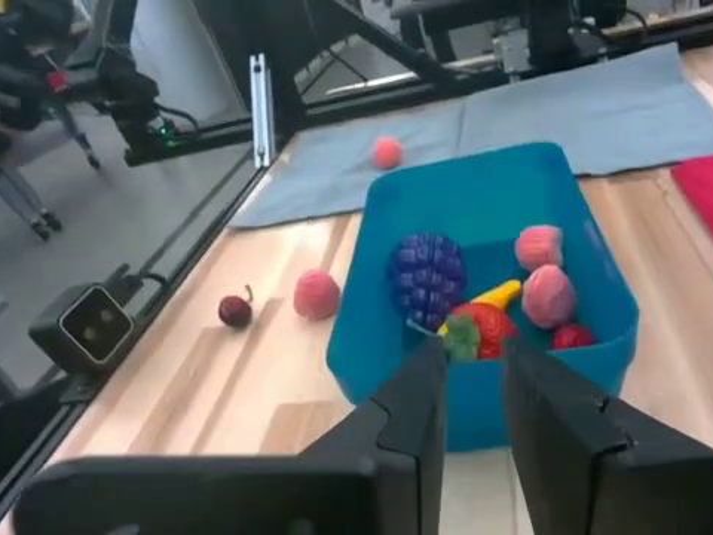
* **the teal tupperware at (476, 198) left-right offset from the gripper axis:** Right: 2.3 cm.
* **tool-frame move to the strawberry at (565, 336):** Right: 5.8 cm / down: 5.9 cm / forward: 11.8 cm.
